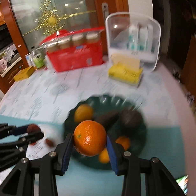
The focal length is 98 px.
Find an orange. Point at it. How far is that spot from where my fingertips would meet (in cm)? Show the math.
Where the fingertips would meet: pixel (90, 136), depth: about 12.9 cm
Orange: pixel (89, 138), depth: about 10.3 cm
Forward = object depth - fingertip depth = 10.3 - 12.9 = -2.6 cm
Right of the fingertips: about -0.1 cm
Down from the fingertips: about -0.6 cm
Total distance = sqrt(forward^2 + right^2 + down^2) = sqrt((-2.6)^2 + (-0.1)^2 + (-0.6)^2) = 2.7 cm
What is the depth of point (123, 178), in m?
0.187
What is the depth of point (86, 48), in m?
0.399
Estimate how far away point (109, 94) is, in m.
0.358
